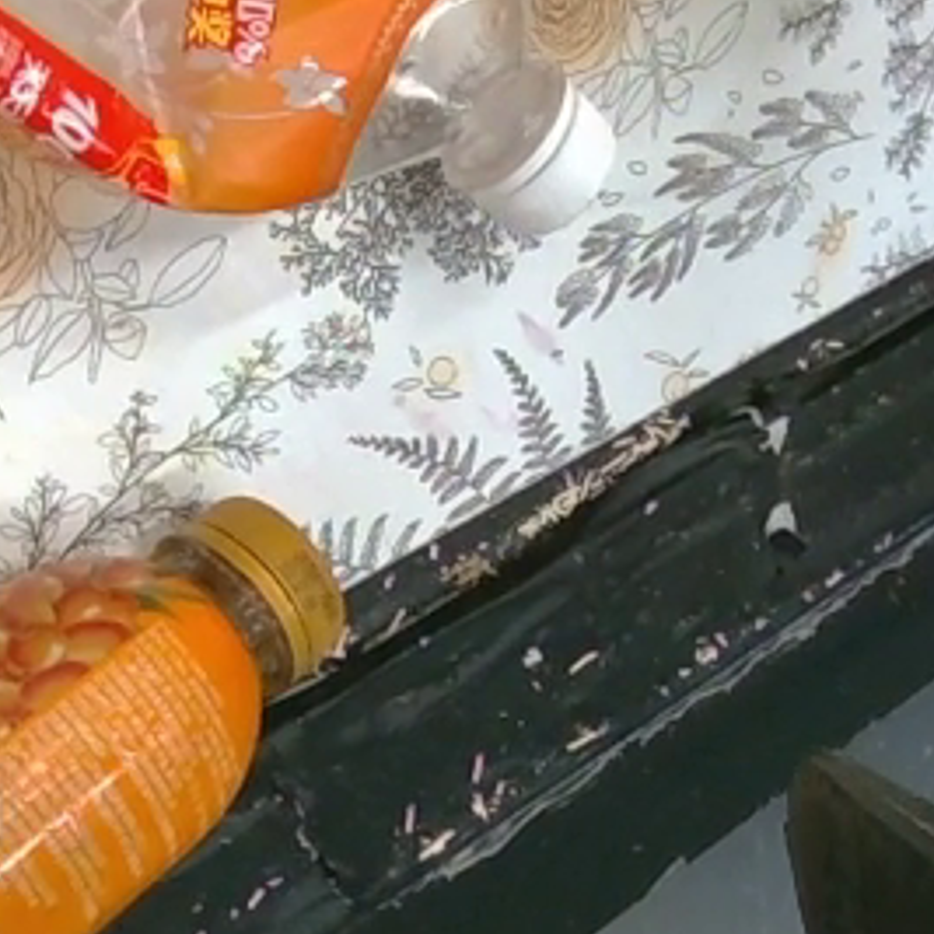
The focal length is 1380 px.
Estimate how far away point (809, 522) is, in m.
0.41
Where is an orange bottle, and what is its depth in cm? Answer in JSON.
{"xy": [106, 680], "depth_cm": 24.2}
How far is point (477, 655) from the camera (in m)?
0.36
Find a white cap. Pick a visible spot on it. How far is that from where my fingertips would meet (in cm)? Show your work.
Where the fingertips would meet: pixel (390, 780), depth ≈ 14.9 cm
White cap: pixel (536, 145), depth ≈ 26.6 cm
Forward = object depth − fingertip depth = 26.6 − 14.9 = 11.7 cm
Right of the fingertips ≈ 2.7 cm
Down from the fingertips ≈ -10.9 cm
Total distance = √(forward² + right² + down²) = √(11.7² + 2.7² + (-10.9)²) = 16.2 cm
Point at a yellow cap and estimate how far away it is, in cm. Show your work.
Location: (271, 550)
Opposite edges: (217, 502), (335, 645)
Apparent size = √((335 − 217)² + (645 − 502)²) = 185 px
Physical size ≈ 3.8 cm
Depth = focal length × physical size / apparent size = 1380 × 3.8 / 185 = 28.3 cm
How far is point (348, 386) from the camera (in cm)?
31.3
